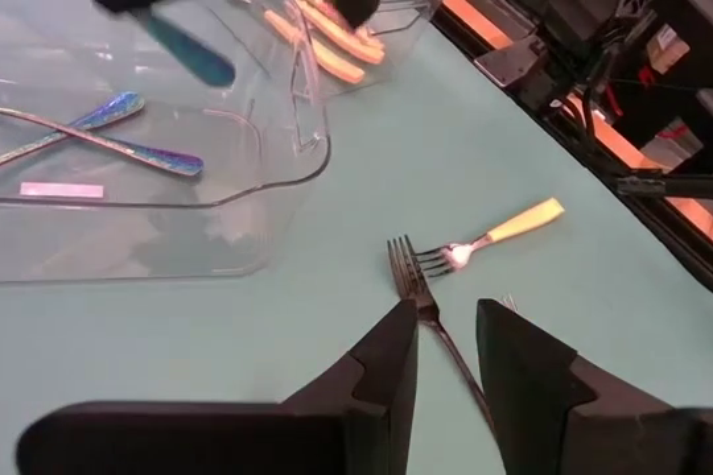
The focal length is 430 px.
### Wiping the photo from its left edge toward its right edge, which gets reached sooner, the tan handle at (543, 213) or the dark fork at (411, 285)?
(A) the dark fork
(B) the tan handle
(A) the dark fork

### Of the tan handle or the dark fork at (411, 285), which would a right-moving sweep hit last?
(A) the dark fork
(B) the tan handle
(B) the tan handle

